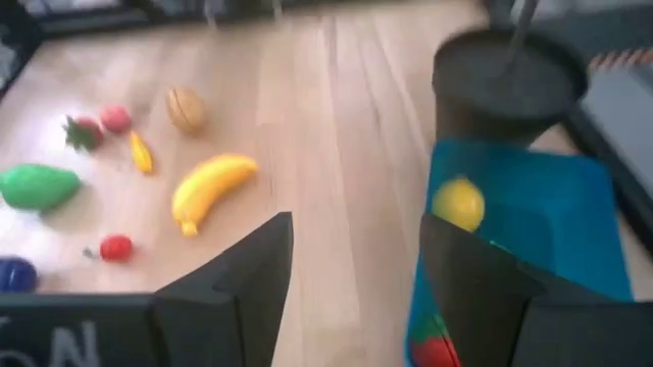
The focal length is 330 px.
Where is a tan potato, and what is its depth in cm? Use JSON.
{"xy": [187, 108], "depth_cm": 37.7}
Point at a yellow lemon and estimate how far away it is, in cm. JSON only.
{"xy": [459, 203], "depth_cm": 27.1}
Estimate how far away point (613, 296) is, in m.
0.209
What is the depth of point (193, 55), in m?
0.500
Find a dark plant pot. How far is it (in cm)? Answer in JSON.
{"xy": [500, 106], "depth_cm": 25.8}
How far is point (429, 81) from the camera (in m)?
0.421
